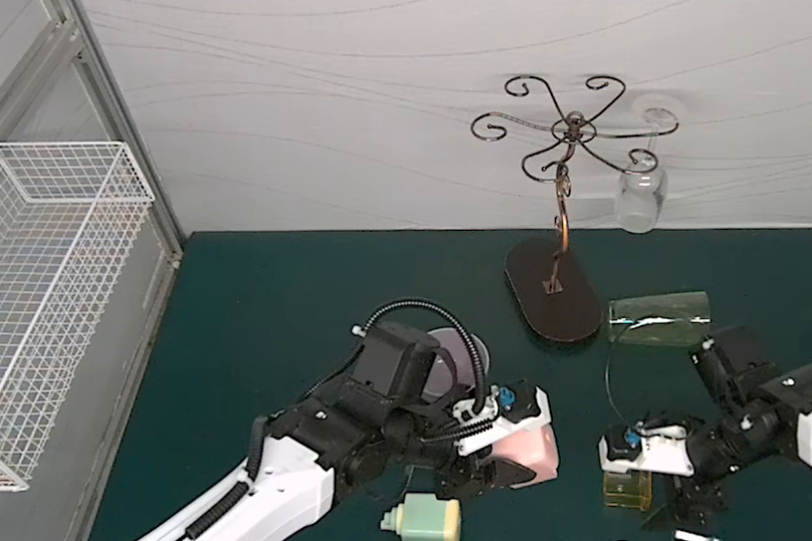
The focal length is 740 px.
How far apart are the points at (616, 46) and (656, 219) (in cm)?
23.9
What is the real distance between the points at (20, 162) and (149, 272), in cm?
43.9
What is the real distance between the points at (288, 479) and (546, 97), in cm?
62.4
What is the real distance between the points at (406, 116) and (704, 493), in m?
0.703
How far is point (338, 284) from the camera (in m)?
1.197
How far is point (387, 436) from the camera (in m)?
0.628
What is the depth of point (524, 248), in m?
1.188
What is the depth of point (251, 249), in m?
1.226
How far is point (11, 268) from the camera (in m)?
0.765
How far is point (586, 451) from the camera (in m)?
0.768
